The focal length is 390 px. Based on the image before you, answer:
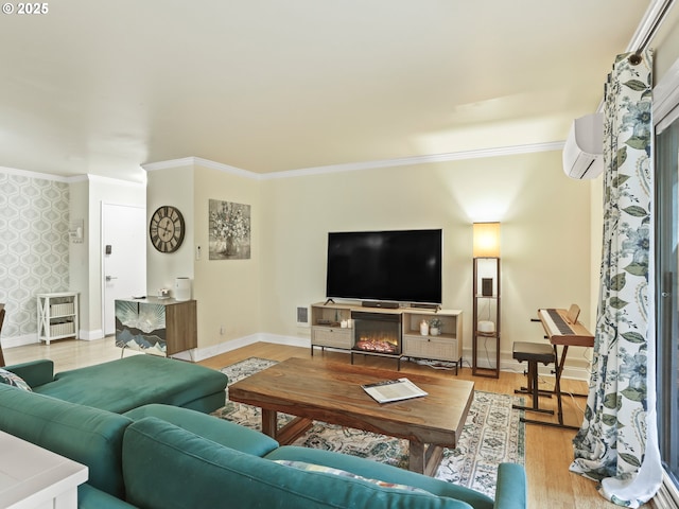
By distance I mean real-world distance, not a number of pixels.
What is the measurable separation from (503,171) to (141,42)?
11.8 ft

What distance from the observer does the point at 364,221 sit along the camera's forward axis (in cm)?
502

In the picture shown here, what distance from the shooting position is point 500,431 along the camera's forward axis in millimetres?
2844

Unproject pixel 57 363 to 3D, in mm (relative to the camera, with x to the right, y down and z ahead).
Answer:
(-3314, 1279, 4570)

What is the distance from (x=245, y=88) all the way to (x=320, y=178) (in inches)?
102

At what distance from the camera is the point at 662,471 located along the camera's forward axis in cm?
197

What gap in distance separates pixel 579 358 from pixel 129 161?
18.5ft

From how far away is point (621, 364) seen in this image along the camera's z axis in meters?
2.06

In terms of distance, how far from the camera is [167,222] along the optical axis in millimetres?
4828

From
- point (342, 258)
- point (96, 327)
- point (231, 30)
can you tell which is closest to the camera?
point (231, 30)

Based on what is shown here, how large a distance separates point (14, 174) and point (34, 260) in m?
1.21

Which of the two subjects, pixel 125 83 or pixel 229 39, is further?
pixel 125 83

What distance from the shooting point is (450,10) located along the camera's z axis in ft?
6.17

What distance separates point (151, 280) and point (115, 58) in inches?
128

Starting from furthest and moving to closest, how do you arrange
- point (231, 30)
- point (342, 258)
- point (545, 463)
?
point (342, 258)
point (545, 463)
point (231, 30)

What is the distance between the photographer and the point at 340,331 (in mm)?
4684

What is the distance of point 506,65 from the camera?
2.42 metres

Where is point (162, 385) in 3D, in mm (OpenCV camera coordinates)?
(-1145, 849, 2518)

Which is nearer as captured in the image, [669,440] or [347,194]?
[669,440]

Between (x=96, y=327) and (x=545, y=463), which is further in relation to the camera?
(x=96, y=327)

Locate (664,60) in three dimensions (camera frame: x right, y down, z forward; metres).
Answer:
(1.59, -0.95, 1.90)

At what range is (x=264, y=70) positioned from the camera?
247 centimetres

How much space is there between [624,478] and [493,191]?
9.72 feet
